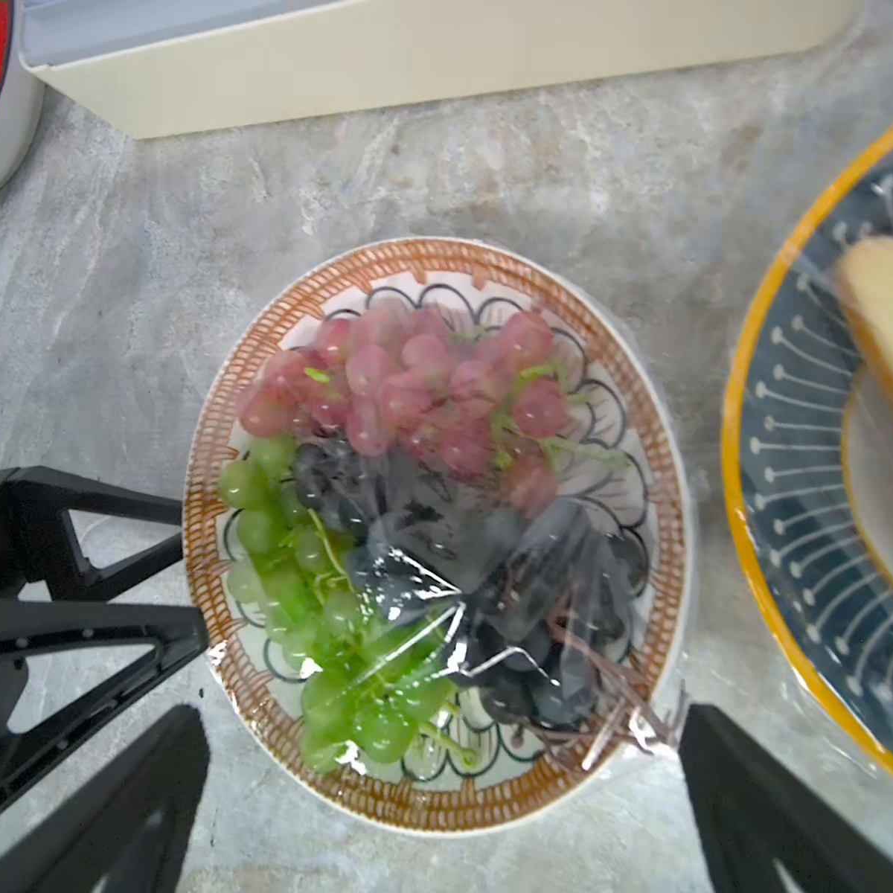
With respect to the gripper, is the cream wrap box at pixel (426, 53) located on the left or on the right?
left
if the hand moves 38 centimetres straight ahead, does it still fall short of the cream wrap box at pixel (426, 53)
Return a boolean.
false
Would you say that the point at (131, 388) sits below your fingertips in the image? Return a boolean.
false
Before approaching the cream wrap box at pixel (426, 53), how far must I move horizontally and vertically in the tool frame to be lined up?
left: 1.3 centimetres and up: 13.0 centimetres
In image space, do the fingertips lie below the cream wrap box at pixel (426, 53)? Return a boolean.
true
